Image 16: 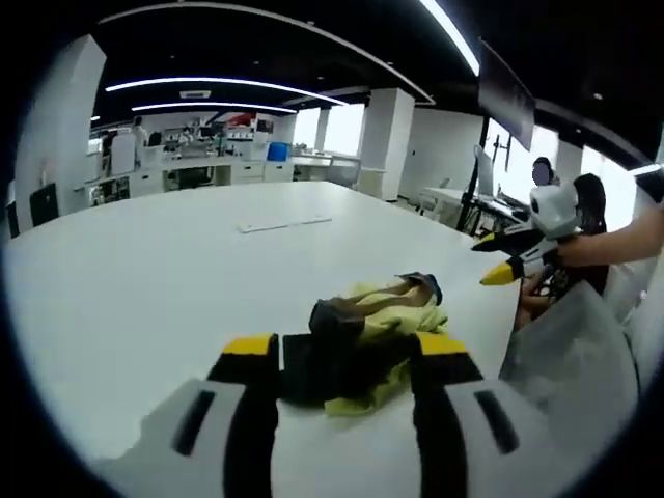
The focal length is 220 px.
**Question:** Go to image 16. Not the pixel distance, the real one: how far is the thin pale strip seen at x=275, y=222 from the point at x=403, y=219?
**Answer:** 47.1 cm

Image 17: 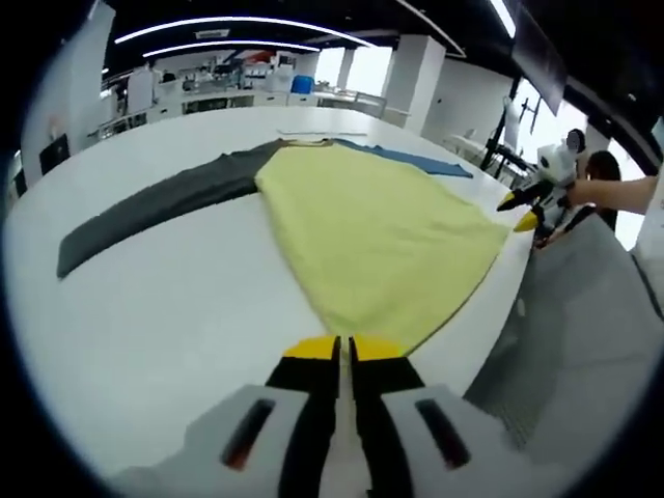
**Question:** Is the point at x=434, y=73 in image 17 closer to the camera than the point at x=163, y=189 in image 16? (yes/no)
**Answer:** no

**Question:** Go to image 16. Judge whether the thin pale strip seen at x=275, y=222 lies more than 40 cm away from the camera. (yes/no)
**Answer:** yes

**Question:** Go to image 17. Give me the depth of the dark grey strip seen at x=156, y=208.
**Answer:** 19.3 cm

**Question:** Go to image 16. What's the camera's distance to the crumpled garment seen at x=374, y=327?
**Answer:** 17.8 cm

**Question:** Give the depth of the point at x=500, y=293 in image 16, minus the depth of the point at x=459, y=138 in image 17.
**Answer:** -162.3 cm

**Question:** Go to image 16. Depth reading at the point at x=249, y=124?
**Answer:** 574.1 cm

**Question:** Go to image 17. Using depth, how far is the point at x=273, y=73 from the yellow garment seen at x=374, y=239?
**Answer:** 269.3 cm

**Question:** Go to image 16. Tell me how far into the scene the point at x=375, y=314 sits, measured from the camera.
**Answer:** 20.0 cm

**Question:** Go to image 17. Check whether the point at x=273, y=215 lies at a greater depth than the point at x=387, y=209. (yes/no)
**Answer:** no

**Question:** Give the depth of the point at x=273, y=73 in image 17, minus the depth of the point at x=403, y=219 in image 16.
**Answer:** 108.3 cm

